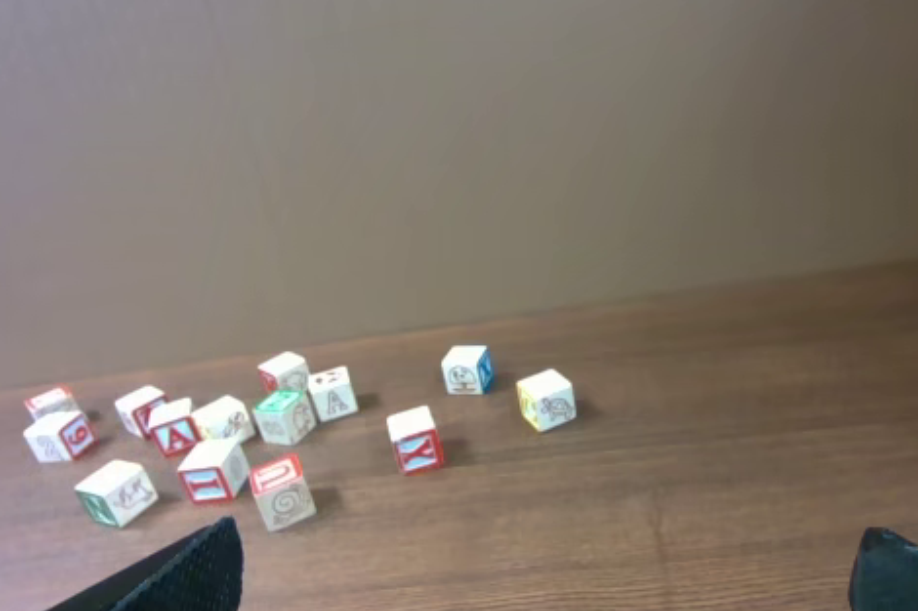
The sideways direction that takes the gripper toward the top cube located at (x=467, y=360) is left.
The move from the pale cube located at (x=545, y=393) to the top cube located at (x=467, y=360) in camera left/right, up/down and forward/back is 6.3 cm left, 2.0 cm up and 5.8 cm forward.
